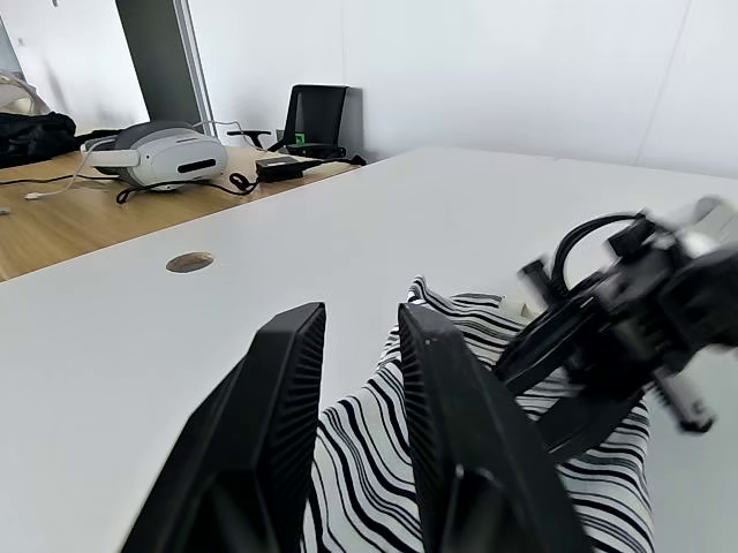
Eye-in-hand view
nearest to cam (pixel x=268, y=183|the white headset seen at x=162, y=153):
white headset seen at x=162, y=153
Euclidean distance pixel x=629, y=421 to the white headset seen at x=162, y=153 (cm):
72.9
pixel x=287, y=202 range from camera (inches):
24.1
